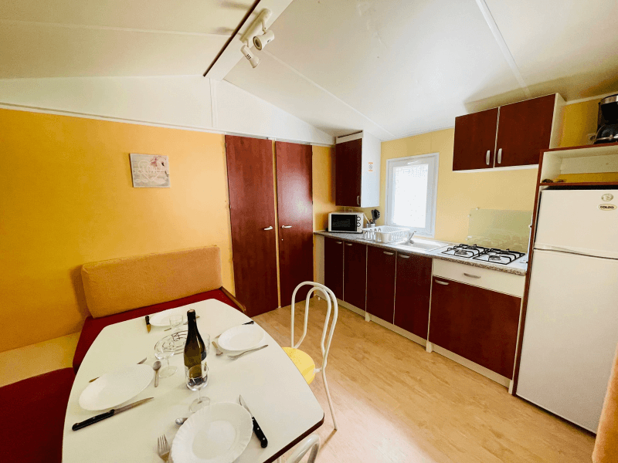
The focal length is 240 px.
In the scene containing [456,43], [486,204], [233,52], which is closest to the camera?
[456,43]

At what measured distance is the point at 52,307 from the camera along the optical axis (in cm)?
197

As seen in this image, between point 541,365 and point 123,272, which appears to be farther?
point 123,272

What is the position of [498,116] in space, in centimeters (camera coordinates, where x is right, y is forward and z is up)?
(150, 192, 91)

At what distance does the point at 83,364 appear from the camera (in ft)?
3.54

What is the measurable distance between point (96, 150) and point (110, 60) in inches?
27.8

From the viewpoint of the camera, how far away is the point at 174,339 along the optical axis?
123cm

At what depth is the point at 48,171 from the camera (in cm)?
187

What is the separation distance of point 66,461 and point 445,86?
2.83 m

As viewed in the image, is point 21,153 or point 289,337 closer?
point 21,153

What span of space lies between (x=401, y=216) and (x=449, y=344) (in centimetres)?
155

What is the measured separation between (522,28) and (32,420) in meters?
3.23

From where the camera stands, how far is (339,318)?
2.98 metres

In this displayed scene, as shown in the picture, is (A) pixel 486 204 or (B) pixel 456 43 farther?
(A) pixel 486 204

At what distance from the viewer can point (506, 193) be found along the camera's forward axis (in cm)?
220

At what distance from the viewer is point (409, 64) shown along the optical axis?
1780mm

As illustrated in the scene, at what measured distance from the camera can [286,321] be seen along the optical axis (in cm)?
295

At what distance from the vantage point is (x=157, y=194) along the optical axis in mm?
2316

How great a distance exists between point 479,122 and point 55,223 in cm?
354

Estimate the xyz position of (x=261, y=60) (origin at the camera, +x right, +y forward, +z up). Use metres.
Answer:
(-0.40, 2.04, 1.44)

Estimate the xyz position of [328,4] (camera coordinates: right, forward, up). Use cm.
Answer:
(12, 142, 133)

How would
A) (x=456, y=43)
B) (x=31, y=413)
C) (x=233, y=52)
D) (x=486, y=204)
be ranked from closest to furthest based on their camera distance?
(x=31, y=413) < (x=456, y=43) < (x=233, y=52) < (x=486, y=204)

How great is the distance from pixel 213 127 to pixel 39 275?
1.91 meters
